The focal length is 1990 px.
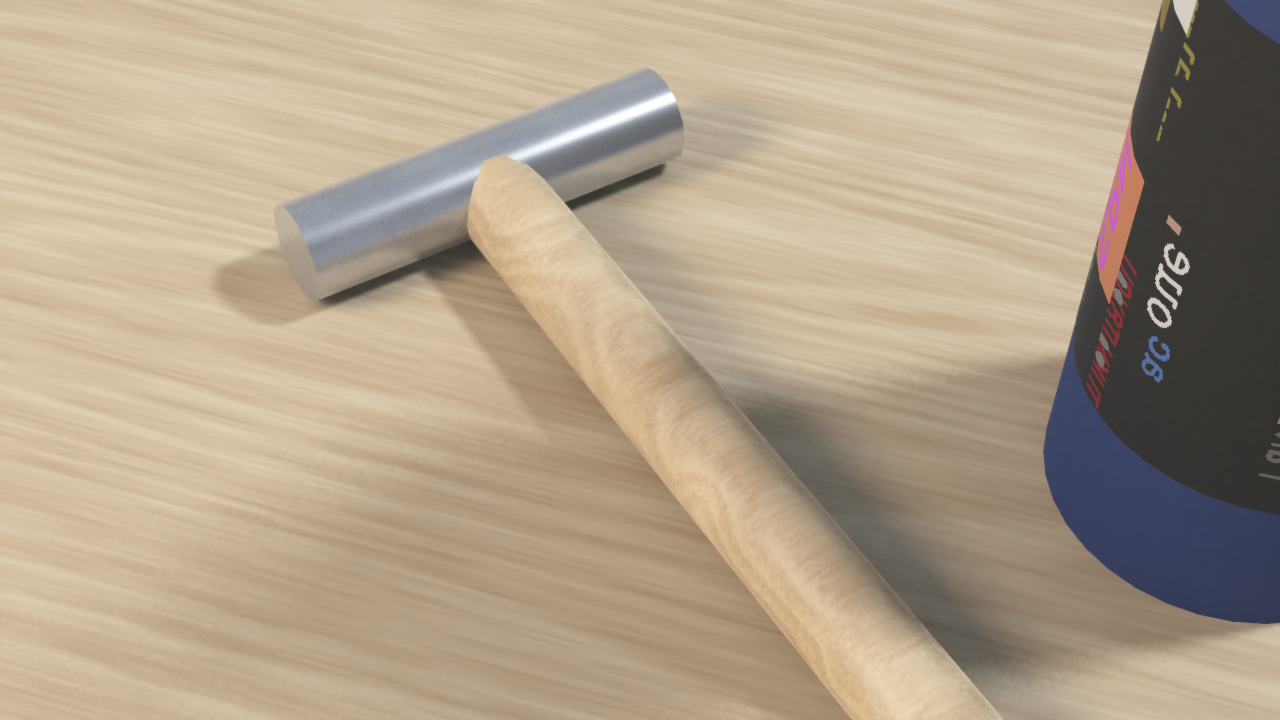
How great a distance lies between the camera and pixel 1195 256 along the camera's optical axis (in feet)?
1.300

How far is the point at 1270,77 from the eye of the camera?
0.359 meters

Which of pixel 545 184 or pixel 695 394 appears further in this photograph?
pixel 545 184

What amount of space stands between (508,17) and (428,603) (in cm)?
21.6

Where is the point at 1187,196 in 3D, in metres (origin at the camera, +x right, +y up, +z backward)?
(0.107, 0.032, -0.391)

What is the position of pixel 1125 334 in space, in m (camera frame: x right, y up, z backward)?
(0.104, 0.005, -0.427)

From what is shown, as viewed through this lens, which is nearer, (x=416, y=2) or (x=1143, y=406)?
(x=1143, y=406)

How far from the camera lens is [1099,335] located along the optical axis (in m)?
0.439

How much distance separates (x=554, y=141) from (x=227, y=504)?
0.131 meters

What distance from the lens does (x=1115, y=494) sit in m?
0.453

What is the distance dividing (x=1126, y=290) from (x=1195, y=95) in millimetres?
56

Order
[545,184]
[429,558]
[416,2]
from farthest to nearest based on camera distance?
1. [416,2]
2. [545,184]
3. [429,558]

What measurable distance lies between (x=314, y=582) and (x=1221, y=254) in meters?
0.214

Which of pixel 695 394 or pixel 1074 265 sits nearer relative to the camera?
pixel 695 394

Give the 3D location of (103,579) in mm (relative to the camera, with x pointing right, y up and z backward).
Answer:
(-123, -50, -458)

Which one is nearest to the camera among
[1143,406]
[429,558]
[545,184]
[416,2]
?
[1143,406]

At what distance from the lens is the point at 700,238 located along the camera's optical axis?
0.540 metres

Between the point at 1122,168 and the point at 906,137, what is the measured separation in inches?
6.03

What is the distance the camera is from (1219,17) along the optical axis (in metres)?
0.365

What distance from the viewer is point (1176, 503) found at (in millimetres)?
439

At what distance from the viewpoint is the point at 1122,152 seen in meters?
0.426

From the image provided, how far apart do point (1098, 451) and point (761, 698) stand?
0.095 m

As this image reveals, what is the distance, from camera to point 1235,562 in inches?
17.47
